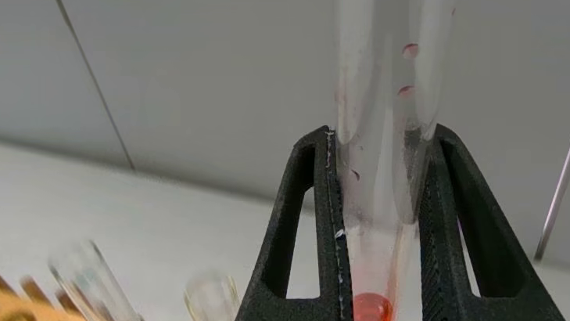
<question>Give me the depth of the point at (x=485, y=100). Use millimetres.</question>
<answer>approx. 318 millimetres</answer>
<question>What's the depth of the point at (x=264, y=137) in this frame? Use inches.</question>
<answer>approx. 17 inches</answer>
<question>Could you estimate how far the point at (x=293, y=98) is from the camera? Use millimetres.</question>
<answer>approx. 385 millimetres</answer>
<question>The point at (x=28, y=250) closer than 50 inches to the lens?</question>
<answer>yes</answer>
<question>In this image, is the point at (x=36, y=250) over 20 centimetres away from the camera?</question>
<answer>yes</answer>
